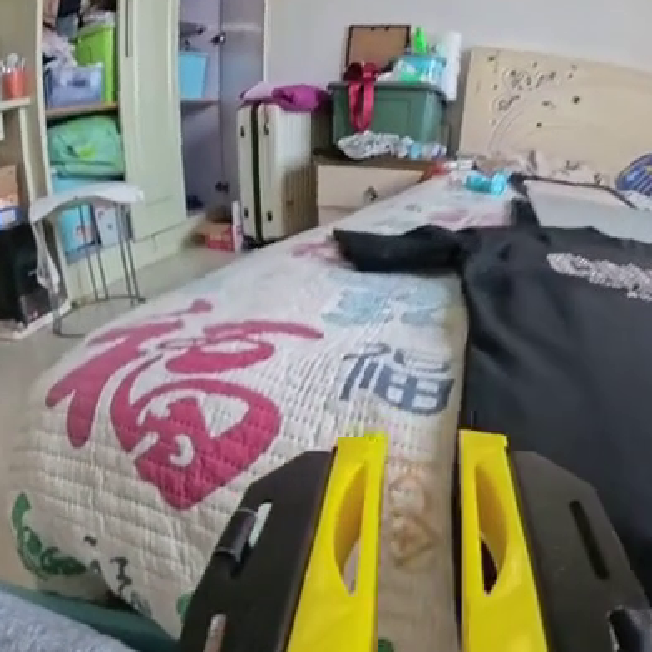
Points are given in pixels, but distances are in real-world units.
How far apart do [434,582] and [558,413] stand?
0.598 ft

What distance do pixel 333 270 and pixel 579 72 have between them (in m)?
3.047

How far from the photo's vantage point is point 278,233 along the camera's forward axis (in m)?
3.396

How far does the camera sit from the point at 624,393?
38.9 centimetres

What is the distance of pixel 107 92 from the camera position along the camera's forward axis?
297.1 centimetres

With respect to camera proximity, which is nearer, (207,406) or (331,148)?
(207,406)

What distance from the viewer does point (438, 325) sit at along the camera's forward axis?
1.956 feet

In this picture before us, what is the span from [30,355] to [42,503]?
2.227 metres

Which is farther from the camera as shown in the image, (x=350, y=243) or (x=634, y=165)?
(x=634, y=165)

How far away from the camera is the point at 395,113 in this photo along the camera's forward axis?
2.938 meters

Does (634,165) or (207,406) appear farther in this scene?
(634,165)

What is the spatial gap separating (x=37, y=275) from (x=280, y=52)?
2.440 meters

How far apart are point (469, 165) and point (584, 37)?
1367 mm

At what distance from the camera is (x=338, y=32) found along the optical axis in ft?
10.867

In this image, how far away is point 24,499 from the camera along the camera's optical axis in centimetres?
45.6

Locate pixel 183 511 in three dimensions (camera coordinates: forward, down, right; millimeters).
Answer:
(380, 154, -129)

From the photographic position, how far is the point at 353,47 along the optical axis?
10.697ft

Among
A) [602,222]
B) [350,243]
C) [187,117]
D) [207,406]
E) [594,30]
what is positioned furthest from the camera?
[187,117]

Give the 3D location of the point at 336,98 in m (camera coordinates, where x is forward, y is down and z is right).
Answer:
(3.102, -1.562, 0.022)

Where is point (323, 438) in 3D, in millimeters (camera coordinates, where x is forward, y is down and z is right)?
(395, 95, -3)

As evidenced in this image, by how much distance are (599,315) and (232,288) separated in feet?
1.712

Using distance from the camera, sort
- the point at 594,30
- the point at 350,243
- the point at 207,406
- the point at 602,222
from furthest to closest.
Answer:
the point at 594,30 → the point at 602,222 → the point at 350,243 → the point at 207,406

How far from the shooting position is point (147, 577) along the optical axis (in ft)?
1.259
